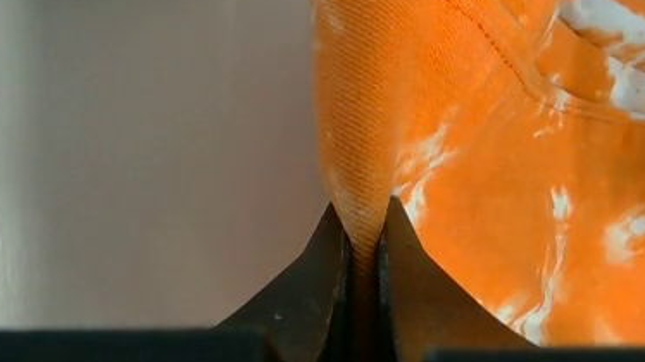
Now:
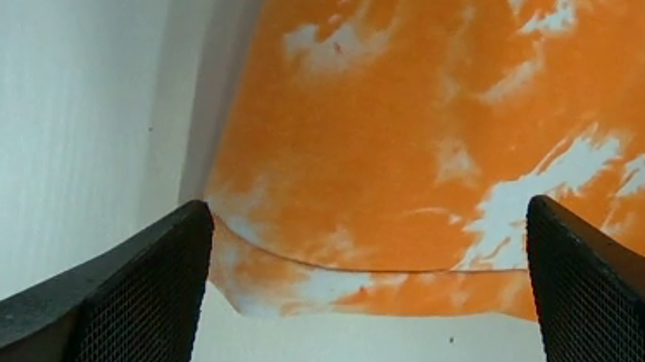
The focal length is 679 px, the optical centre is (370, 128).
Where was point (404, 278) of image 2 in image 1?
out of view
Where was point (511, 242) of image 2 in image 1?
out of view
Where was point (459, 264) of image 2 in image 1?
out of view
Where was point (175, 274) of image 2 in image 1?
on the gripper
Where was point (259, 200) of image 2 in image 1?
out of view
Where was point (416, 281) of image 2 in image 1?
out of view
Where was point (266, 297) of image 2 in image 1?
out of view
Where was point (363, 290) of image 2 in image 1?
out of view
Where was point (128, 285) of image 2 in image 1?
on the gripper
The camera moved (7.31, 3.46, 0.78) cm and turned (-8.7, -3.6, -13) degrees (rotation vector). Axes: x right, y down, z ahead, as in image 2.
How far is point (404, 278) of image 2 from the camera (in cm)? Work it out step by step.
Same point in image 1: out of view, so can't triangulate
Depth by eye ≈ 26.2 cm
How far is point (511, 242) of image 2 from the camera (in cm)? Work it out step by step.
Same point in image 1: out of view, so can't triangulate
Depth by eye ≈ 28.5 cm
